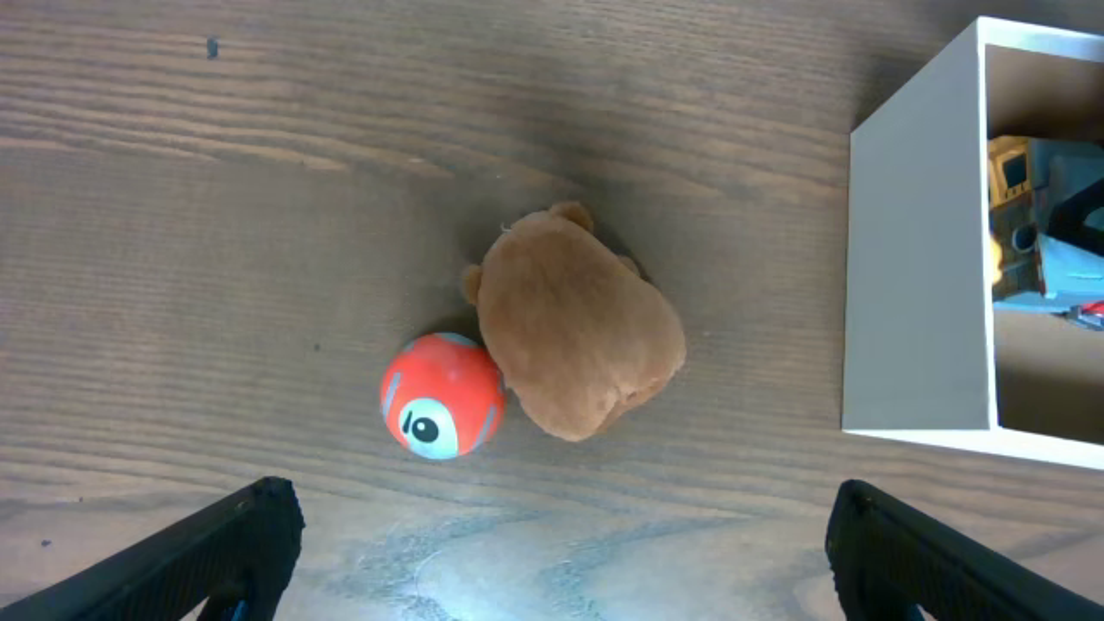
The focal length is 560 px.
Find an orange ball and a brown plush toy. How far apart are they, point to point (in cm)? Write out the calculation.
Orange ball: pixel (442, 390), depth ~ 24.5 cm
Brown plush toy: pixel (580, 328), depth ~ 22.6 cm
Difference in the image plane ~ 6.6 cm
Depth difference = 24.5 - 22.6 = 1.9 cm
Total distance = sqrt(difference in the image plane**2 + depth difference**2) = sqrt(6.6**2 + 1.9**2) = 6.9 cm
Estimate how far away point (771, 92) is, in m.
0.352
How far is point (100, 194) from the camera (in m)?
0.312
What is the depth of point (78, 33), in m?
0.332
